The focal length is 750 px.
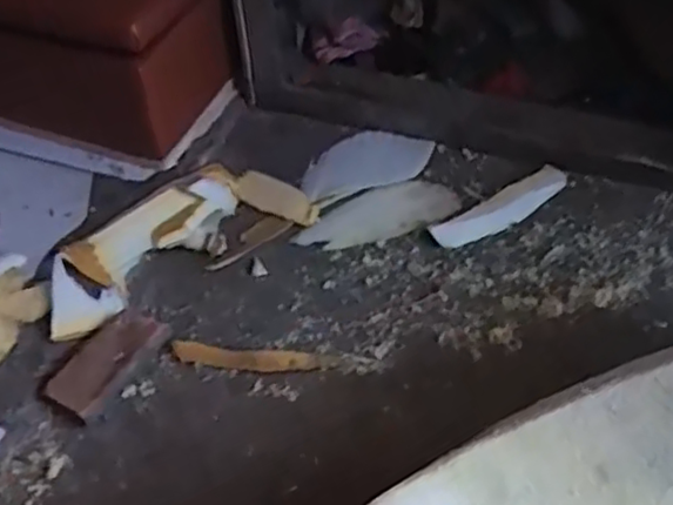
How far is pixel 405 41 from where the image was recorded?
36.56 inches

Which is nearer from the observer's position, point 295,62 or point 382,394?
point 382,394

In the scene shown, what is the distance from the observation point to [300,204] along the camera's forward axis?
819 mm

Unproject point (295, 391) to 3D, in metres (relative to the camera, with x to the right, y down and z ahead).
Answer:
(-0.037, 0.125, 0.682)

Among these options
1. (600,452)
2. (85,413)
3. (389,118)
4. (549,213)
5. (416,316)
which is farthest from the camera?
(389,118)

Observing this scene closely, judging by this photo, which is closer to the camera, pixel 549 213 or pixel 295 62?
pixel 549 213

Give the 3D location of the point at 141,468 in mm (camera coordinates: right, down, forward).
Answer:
(-163, 181, 640)

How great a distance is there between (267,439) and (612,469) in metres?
0.289

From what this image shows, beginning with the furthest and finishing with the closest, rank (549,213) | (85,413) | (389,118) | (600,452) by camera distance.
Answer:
(389,118)
(549,213)
(85,413)
(600,452)

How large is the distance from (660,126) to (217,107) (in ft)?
1.683

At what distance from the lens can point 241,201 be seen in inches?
32.69

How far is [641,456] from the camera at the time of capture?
0.508 metres

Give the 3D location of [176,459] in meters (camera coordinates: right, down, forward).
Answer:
(-0.135, 0.176, 0.646)

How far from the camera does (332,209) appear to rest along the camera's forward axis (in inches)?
32.29

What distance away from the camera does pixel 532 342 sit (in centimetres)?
70.6

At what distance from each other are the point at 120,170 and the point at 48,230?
0.103m

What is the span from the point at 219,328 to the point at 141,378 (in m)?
0.085

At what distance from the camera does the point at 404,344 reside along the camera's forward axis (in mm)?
708

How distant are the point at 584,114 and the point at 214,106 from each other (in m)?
0.437

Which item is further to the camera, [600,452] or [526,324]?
[526,324]

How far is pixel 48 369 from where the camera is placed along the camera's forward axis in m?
0.684

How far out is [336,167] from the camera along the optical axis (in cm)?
85.8

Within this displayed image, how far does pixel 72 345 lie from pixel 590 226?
536 millimetres
